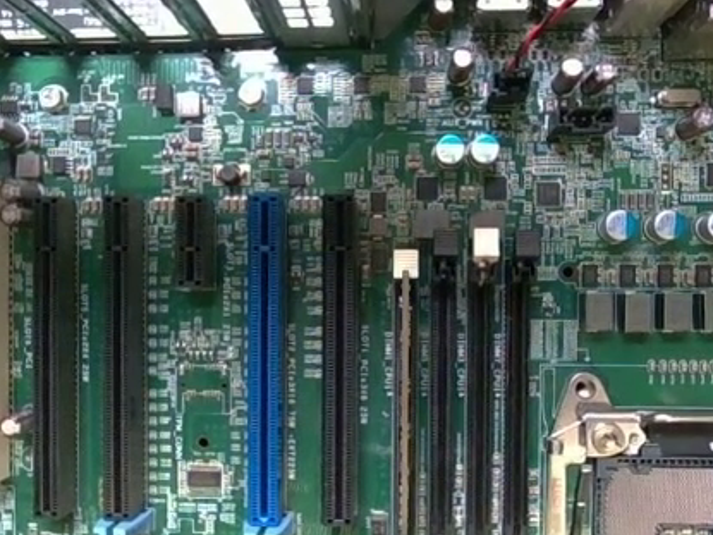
Let me know whether point (571, 200) is farther from the camera than 30 centimeters. (yes/no) Answer: No
Depth of point (35, 307) from the viewer? Give it in cm. Just the number. Answer: 18.7
Give the depth of point (595, 482) relative to the camera. Give it in cm. Just the number. Answer: 18.2
At what distance from the camera does point (234, 83) appear? Give it in cm. Just the number. Answer: 19.6
